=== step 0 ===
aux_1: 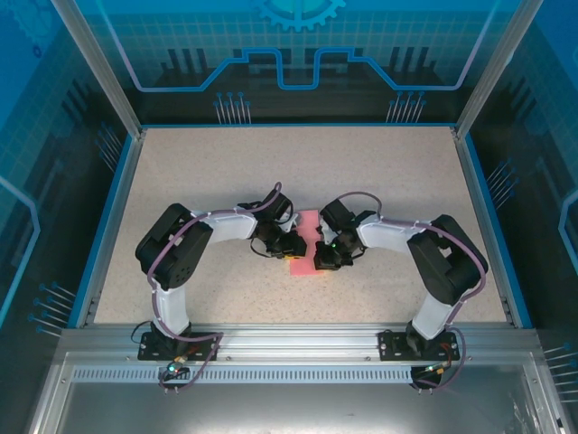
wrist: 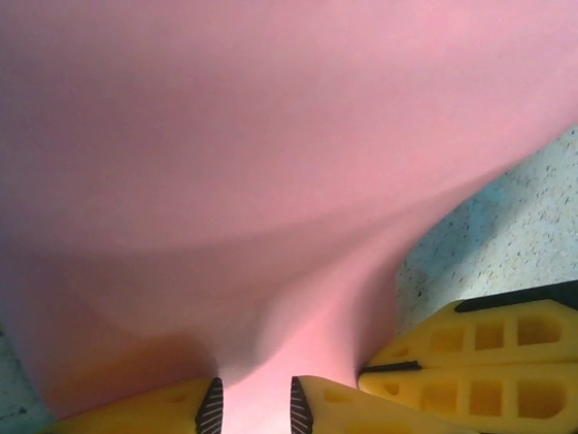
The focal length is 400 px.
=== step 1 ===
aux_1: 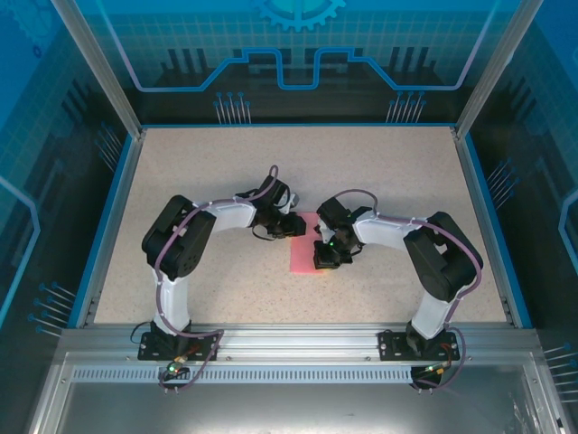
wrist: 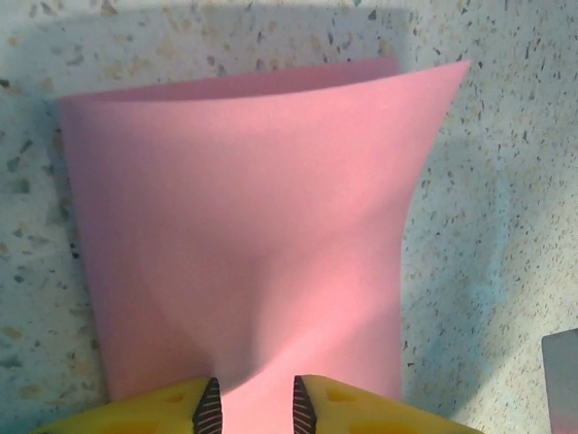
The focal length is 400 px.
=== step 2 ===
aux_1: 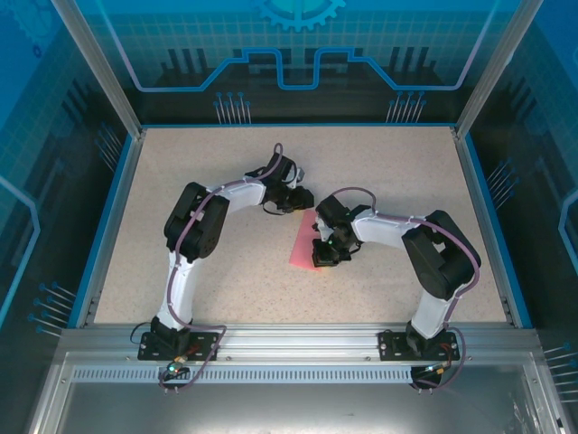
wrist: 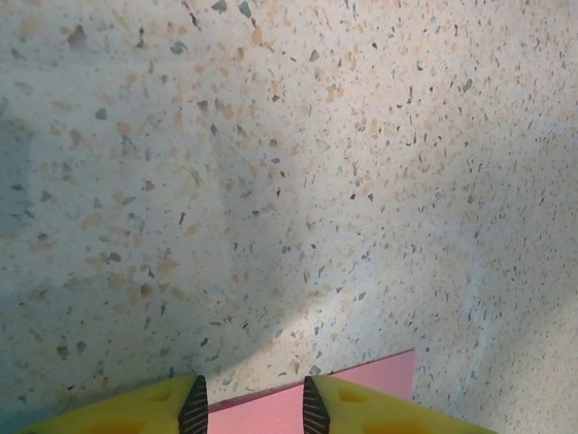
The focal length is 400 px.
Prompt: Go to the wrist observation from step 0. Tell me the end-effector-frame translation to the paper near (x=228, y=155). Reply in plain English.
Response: You'd move 5 mm to the left, 55 mm up and 5 mm forward.

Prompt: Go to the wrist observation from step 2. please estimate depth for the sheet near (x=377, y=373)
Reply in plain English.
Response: That's 140 mm.

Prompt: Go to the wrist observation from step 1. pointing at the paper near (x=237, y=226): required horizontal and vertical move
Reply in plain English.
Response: 4 mm to the left and 38 mm up, then it's aligned.

